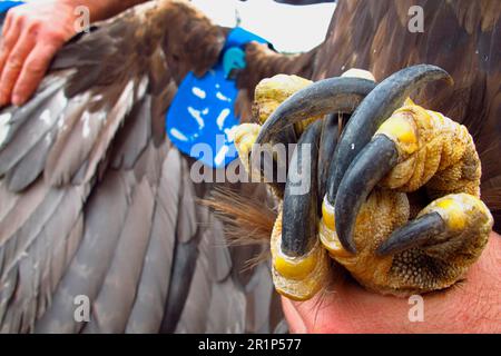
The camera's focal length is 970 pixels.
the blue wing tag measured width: 4.4 centimetres
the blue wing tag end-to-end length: 9.0 centimetres
